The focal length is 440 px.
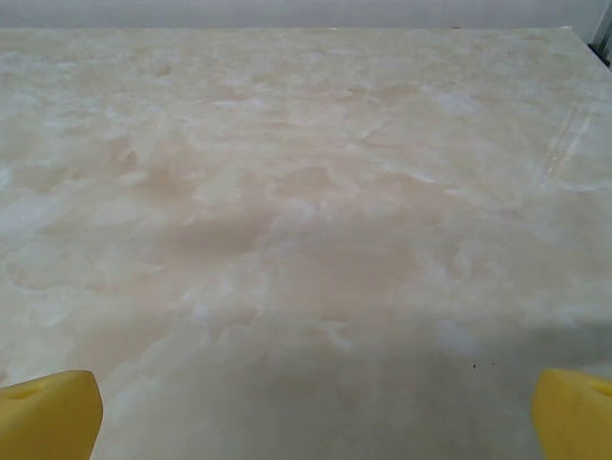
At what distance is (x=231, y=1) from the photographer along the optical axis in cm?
40.7

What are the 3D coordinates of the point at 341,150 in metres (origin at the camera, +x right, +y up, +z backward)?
(0.023, 0.051, -0.284)

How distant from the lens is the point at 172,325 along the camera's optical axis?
20.0 centimetres

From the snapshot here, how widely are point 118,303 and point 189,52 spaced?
253mm

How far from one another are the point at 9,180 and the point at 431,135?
26.7 cm

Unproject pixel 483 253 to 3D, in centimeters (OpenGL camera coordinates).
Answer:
(9.2, -1.2, -22.5)

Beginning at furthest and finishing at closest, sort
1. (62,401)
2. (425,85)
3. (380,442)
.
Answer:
(425,85), (380,442), (62,401)

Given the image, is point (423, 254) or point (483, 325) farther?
point (423, 254)

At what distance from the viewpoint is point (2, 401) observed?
77 millimetres

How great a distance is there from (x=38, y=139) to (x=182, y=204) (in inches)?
4.96

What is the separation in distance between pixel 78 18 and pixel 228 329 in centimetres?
37.4

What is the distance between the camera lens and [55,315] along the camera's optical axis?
203 millimetres

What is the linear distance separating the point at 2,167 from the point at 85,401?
24.7 cm

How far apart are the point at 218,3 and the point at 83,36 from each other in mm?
126

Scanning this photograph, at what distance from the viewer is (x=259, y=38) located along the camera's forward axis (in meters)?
0.393

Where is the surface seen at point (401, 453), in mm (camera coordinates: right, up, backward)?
(35, -83, -162)

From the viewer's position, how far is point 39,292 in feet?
0.696

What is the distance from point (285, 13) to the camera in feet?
1.355

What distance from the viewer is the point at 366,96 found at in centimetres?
32.8

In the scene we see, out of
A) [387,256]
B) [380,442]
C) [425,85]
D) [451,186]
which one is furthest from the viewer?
[425,85]

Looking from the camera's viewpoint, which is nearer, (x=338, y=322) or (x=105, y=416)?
(x=105, y=416)

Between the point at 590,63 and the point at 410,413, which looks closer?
the point at 410,413

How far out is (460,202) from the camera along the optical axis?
25.1 cm
